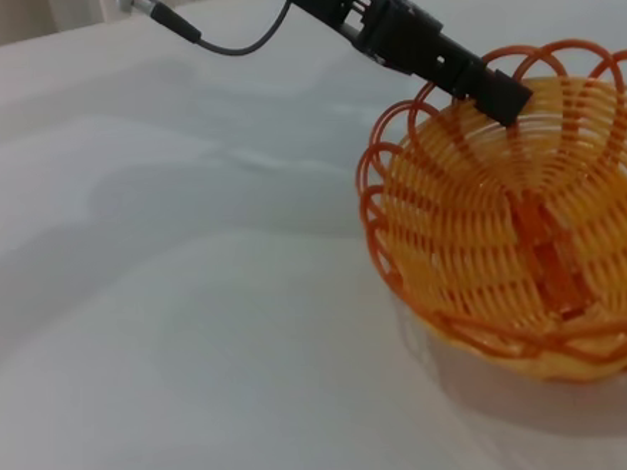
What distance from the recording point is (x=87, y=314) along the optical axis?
0.37 metres

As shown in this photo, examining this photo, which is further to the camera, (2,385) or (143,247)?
(143,247)

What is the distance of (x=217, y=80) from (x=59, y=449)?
0.34m

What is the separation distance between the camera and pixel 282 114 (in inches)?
20.55

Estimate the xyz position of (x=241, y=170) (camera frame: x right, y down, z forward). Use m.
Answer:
(-0.039, -0.035, 0.468)

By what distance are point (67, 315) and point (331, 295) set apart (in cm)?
11.5

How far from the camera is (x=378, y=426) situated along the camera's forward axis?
0.29 meters

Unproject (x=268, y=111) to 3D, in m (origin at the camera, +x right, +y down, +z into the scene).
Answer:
(-0.027, -0.075, 0.529)

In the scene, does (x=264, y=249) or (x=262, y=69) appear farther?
(x=262, y=69)

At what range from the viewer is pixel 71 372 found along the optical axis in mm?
338

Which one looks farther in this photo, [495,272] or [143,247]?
[143,247]

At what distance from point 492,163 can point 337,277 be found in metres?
0.08

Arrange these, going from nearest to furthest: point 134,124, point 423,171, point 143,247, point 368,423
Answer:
point 368,423 → point 423,171 → point 143,247 → point 134,124

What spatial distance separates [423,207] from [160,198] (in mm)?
165

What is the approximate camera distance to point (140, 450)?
29.6cm

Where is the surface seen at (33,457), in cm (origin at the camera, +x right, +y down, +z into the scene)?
(-9.8, 7.8, 29.9)

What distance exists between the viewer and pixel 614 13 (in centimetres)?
59.4

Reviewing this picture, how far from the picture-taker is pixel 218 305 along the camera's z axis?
36.4 centimetres

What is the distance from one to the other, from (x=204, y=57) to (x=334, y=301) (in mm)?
320

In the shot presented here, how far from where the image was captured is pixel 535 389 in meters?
0.30

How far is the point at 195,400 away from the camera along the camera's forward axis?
1.031 feet

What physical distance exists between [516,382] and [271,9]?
471 millimetres

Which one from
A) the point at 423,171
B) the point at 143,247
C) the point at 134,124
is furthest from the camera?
the point at 134,124
